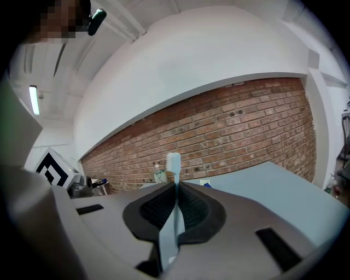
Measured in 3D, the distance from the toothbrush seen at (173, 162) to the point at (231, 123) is sixty-five centimetres.
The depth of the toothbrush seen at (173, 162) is eleven centimetres.
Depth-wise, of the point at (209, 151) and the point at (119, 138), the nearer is the point at (209, 151).
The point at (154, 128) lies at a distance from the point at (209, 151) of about fifty-five centimetres.
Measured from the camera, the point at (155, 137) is seventy-nine centimetres away.
